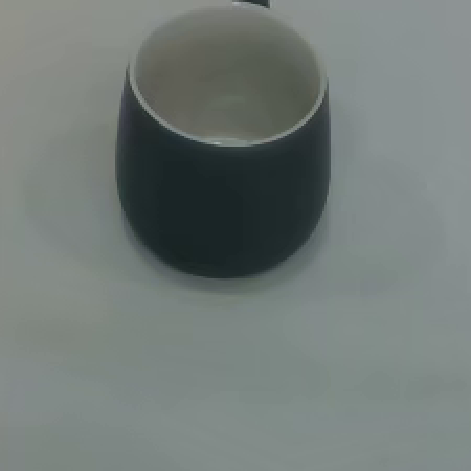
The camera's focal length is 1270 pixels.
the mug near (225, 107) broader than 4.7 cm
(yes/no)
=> yes
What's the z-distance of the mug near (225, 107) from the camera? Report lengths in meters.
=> 0.58
